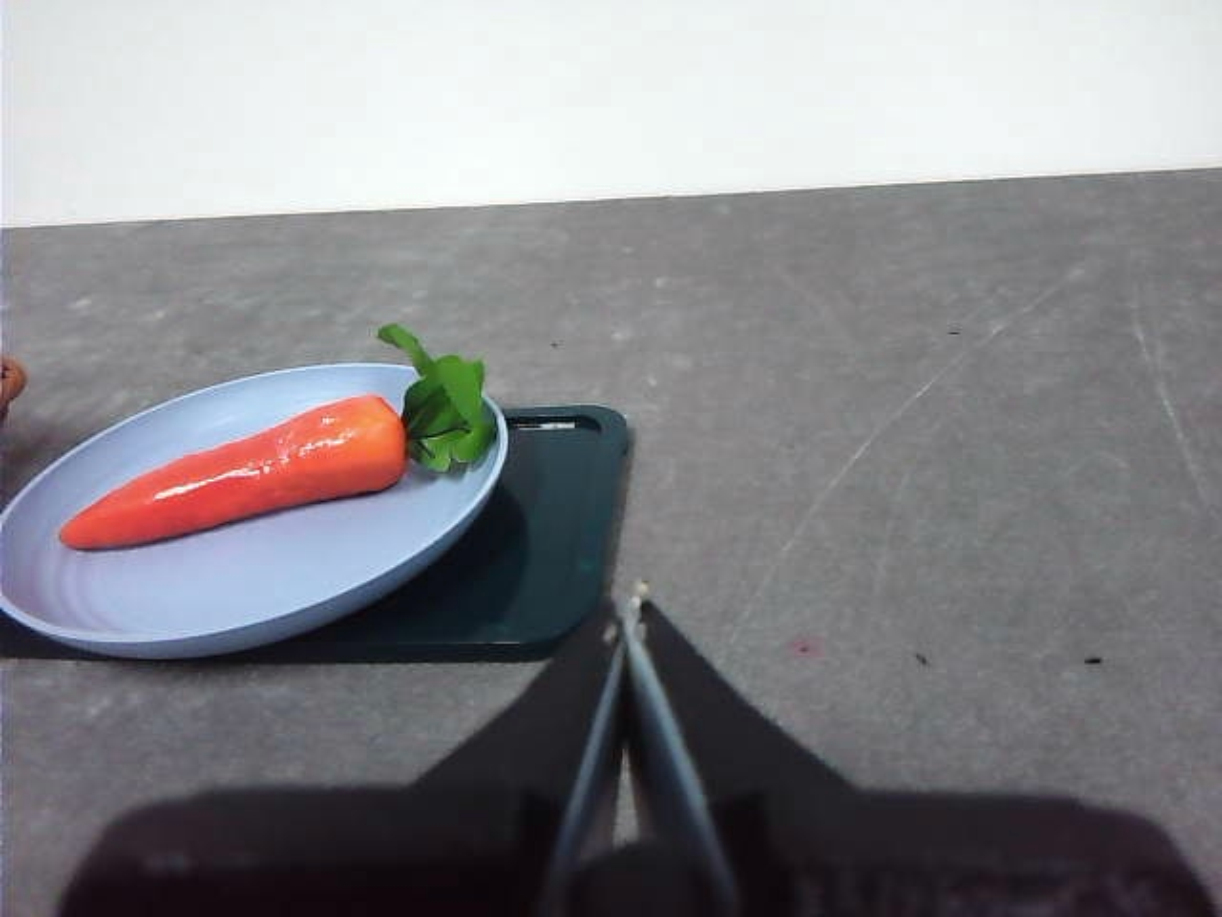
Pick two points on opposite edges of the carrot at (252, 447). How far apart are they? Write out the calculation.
Real size ~ 15.2 cm
Edges: (115, 489), (482, 378)
Apparent size = sqrt((482 - 115)**2 + (489 - 378)**2) = 383 px
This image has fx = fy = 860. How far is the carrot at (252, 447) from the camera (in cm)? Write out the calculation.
Depth = focal length * real size / apparent size = 860 * 15.2 / 383 = 34.1 cm
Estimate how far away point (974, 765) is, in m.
0.249
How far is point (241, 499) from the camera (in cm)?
34.9
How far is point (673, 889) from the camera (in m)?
0.092
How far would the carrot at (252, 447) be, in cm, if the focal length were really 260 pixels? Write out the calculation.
Depth = focal length * real size / apparent size = 260 * 15.2 / 383 = 10.3 cm
